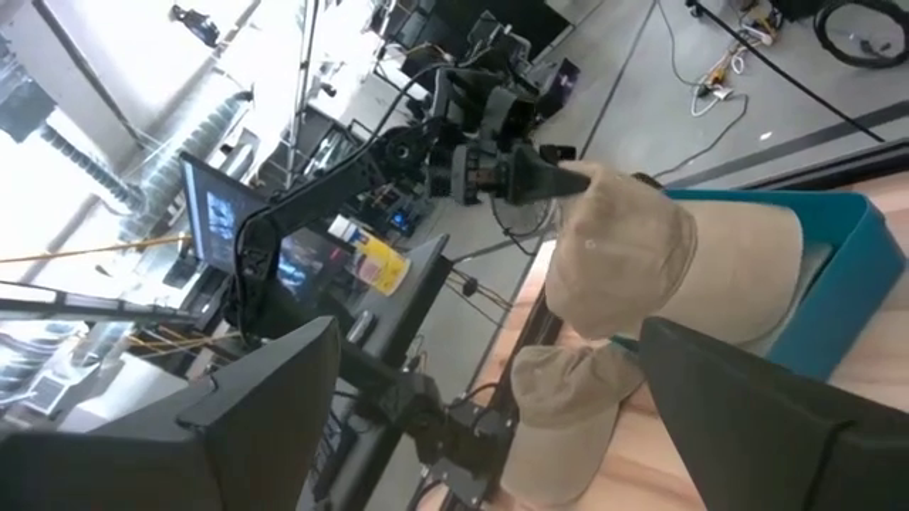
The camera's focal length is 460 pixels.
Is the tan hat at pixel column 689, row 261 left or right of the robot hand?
Right for the tan hat at pixel column 689, row 261.
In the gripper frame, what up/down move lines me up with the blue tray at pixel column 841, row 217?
You'd move 3.9 cm down.
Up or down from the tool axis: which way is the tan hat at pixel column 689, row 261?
It's down in the gripper's frame.
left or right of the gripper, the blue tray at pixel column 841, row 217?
That's right.
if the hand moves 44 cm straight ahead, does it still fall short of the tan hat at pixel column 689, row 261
no
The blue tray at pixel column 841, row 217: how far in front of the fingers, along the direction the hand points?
Around 24.8 cm to go.
